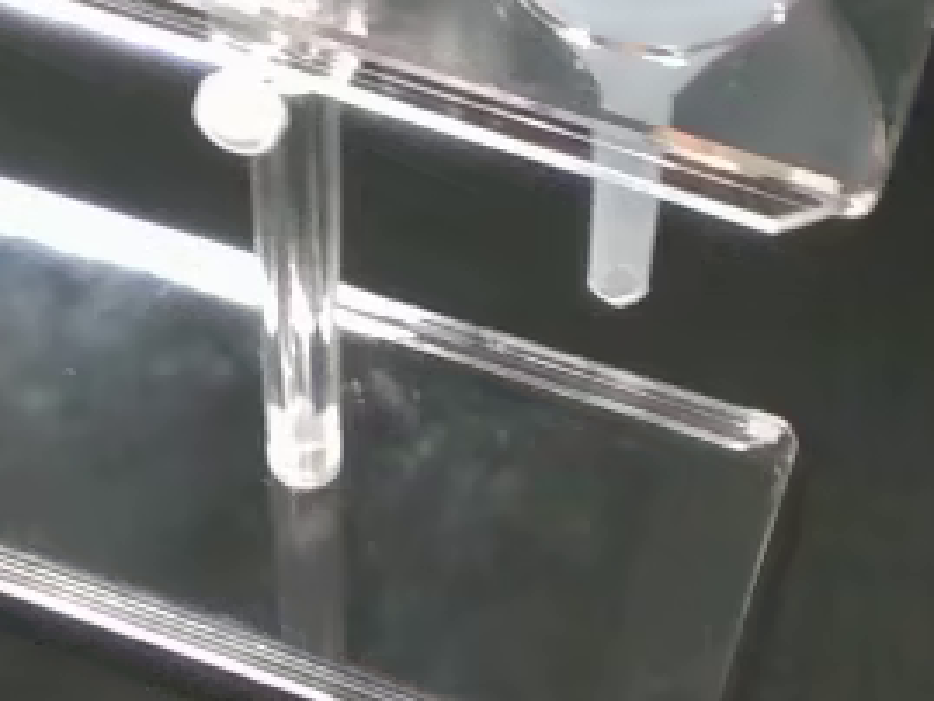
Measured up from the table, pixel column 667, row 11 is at 190 millimeters.
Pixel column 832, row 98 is 175 millimeters above the table.
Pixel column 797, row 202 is 171 millimeters above the table.
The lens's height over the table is 395 millimeters.
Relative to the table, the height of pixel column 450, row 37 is 174 millimeters.
